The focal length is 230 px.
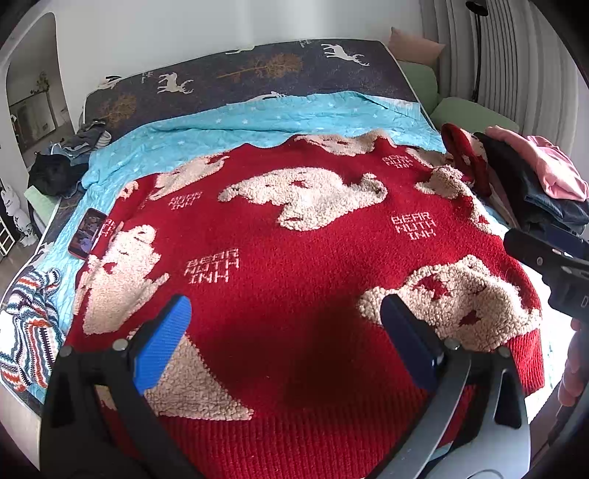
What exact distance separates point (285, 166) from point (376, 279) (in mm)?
250

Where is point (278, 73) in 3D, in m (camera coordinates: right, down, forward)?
(-0.035, -0.821, 0.945)

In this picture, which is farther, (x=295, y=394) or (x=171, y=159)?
(x=171, y=159)

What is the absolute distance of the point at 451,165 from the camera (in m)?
0.357

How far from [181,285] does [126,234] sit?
153 millimetres

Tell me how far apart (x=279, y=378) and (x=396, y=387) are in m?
0.079

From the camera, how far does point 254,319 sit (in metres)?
0.167

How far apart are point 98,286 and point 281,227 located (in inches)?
9.31

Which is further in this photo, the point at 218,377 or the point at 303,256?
the point at 303,256

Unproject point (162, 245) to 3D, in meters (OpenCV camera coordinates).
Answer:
(-0.153, 0.014, 0.253)

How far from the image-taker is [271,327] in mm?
161

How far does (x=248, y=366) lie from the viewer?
0.457 ft

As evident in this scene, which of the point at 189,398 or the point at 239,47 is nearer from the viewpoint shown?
the point at 189,398

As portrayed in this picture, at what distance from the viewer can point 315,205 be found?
0.267 metres

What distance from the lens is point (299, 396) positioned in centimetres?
12.0

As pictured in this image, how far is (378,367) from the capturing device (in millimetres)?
122

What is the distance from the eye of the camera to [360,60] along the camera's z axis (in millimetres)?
956

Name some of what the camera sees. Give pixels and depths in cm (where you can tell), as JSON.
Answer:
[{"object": "dark smartphone", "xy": [86, 231]}, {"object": "pale blue quilted bedspread", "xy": [228, 122], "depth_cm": 78.6}]
